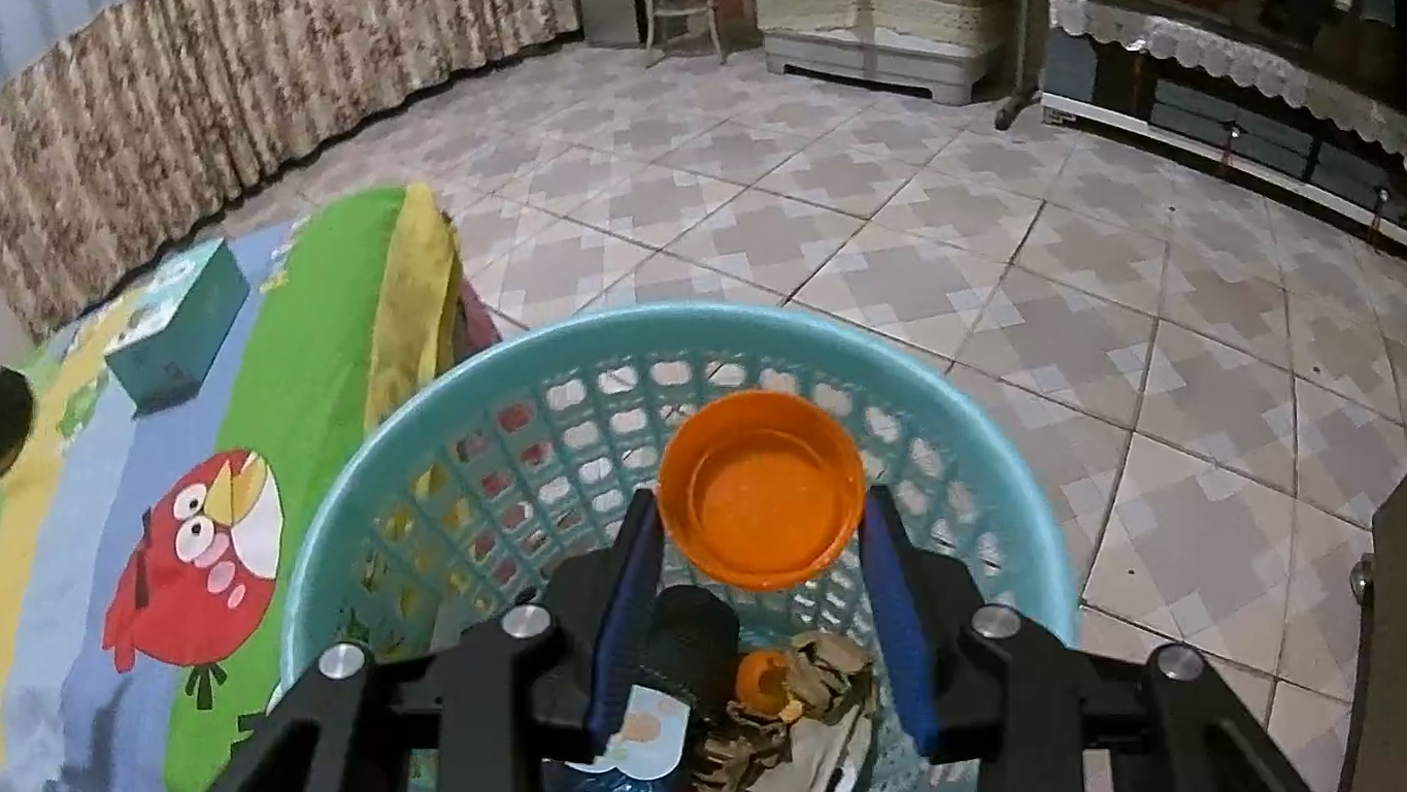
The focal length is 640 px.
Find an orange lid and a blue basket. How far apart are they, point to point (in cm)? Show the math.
Orange lid: pixel (762, 491), depth: about 12.1 cm
Blue basket: pixel (1004, 537), depth: about 18.4 cm
Difference in the image plane: about 8.4 cm
Depth difference = 18.4 - 12.1 = 6.3 cm
Straight-line distance = sqrt(difference in the image plane^2 + depth difference^2) = sqrt(8.4^2 + 6.3^2) = 10.5 cm
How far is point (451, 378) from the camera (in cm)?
22.9
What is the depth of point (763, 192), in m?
1.386
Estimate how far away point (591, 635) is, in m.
0.075
